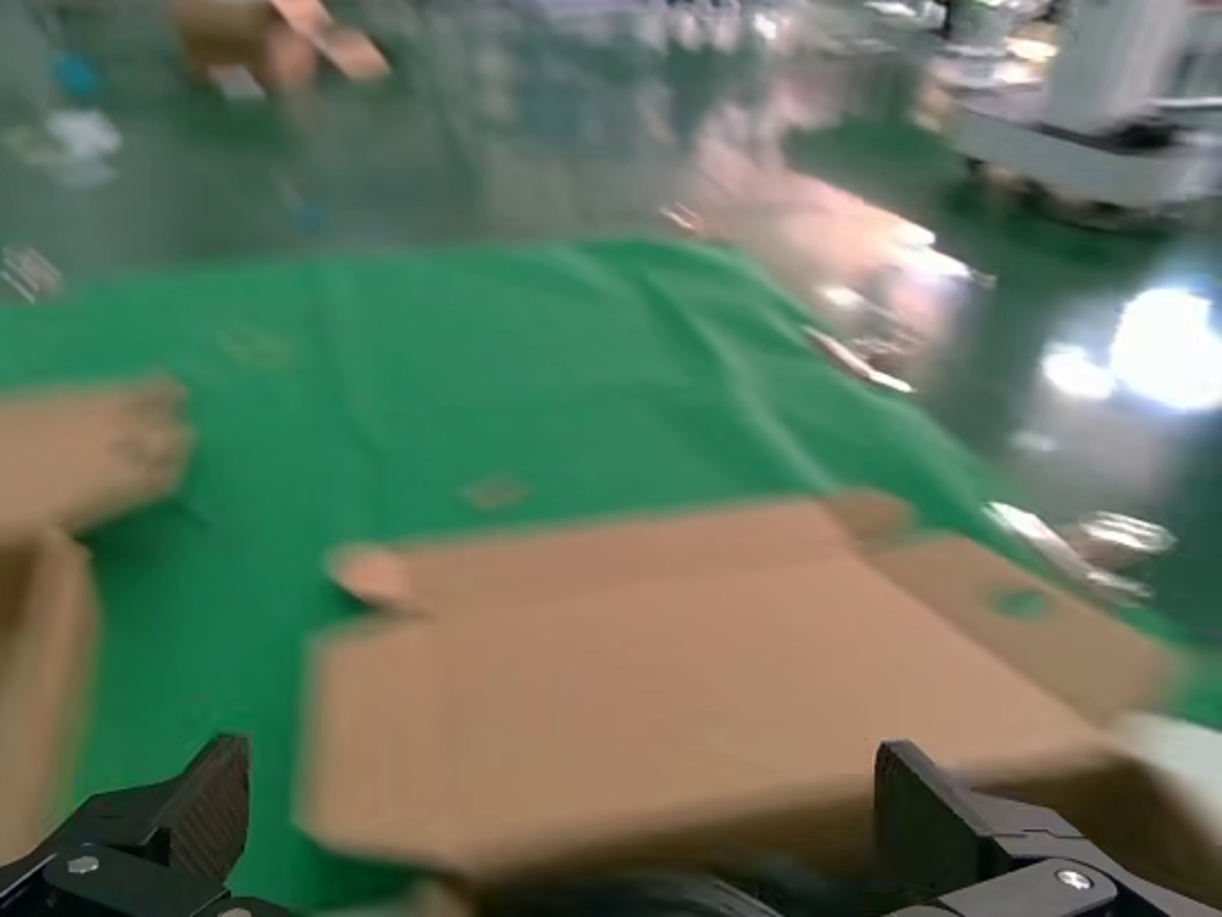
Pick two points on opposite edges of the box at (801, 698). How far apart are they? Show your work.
Real size ≈ 32.1 cm
Endpoints: (310, 700), (1146, 698)
Size in pixels = √((1146 − 310)² + (700 − 698)²) = 836 px
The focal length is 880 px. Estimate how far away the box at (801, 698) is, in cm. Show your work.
Distance = focal length × real size / size in pixels = 880 × 32.1 / 836 = 33.8 cm
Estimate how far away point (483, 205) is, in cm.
306.3
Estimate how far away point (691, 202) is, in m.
3.124
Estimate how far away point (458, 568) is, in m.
0.451
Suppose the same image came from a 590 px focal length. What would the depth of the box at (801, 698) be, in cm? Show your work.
Distance = focal length × real size / size in pixels = 590 × 32.1 / 836 = 22.7 cm
